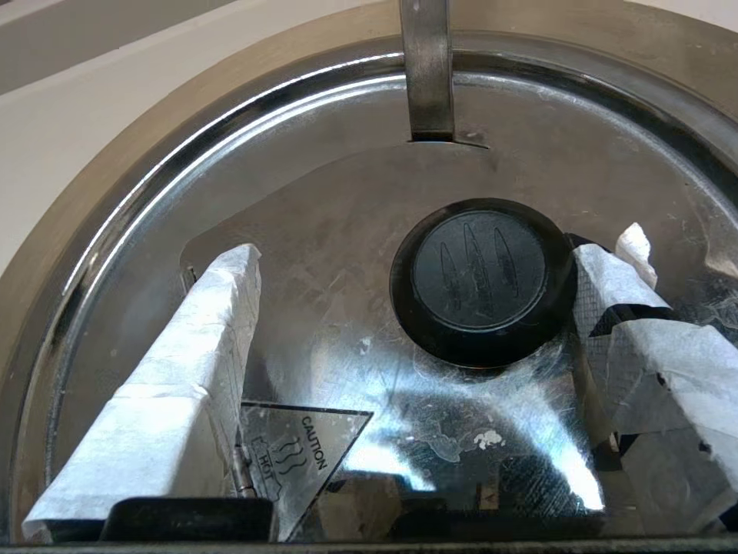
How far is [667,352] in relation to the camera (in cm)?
6.3

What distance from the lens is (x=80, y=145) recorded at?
224 mm

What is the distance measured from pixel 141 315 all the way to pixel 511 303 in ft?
0.421

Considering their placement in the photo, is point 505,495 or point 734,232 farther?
point 734,232

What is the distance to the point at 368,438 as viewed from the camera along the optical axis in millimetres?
96

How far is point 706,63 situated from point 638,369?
0.458ft

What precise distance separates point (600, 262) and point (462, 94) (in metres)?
0.113

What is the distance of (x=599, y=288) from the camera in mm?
77

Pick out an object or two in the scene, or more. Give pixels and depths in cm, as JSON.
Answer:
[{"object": "black knob", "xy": [485, 282], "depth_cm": 11.3}]

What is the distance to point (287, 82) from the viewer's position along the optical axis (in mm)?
195

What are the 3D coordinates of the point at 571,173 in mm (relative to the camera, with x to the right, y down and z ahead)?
(63, -32, 154)

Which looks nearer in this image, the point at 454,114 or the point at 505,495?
the point at 505,495

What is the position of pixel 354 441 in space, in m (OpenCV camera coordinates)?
(-0.003, 0.032, 0.097)

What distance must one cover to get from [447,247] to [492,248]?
1.1cm

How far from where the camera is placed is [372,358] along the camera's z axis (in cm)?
10.2

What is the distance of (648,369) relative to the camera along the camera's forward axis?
6.2 centimetres

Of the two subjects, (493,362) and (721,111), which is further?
(721,111)

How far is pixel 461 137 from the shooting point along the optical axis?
0.551 ft
